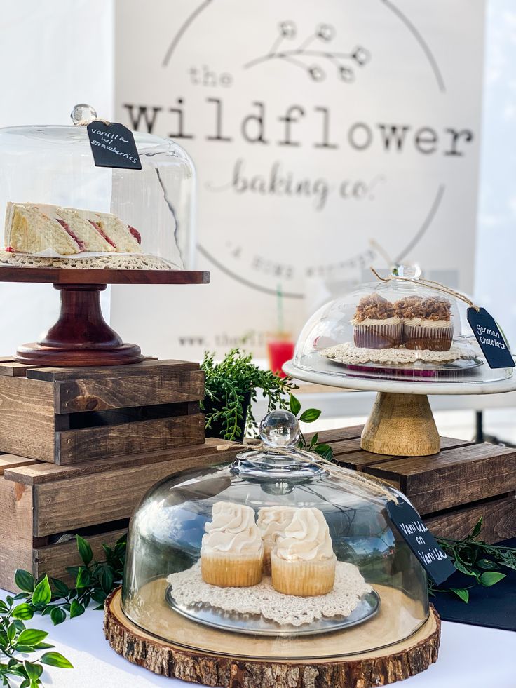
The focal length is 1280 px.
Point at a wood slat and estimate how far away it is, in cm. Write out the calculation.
Pixel: (120, 463)
Edge pixels: (6, 477), (242, 448)
Size in pixels = √((242 − 6)² + (477 − 448)²) = 238 px
Real size ≈ 28.0 cm
Depth = focal length × real size / size in pixels = 1280 × 28.0 / 238 = 150.6 cm
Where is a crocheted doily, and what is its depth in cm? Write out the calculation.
Pixel: (272, 598)
Edge pixels: (172, 594), (370, 591)
Size in pixels = √((370 − 172)² + (594 − 591)²) = 198 px
Real size ≈ 19.1 cm
Depth = focal length × real size / size in pixels = 1280 × 19.1 / 198 = 123.5 cm
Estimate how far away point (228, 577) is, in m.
1.25
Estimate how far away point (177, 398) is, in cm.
164.6
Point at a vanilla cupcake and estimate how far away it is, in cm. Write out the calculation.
Pixel: (304, 556)
Edge pixels: (299, 595), (310, 508)
Size in pixels = √((310 − 299)² + (595 − 508)²) = 88 px
Real size ≈ 8.5 cm
Depth = focal length × real size / size in pixels = 1280 × 8.5 / 88 = 123.6 cm
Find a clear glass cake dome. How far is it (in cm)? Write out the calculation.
Pixel: (271, 557)
Edge pixels: (128, 547), (423, 570)
Size in pixels = √((423 − 128)² + (570 − 547)²) = 296 px
Real size ≈ 29.3 cm
Depth = focal length × real size / size in pixels = 1280 × 29.3 / 296 = 126.7 cm
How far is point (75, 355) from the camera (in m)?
1.60
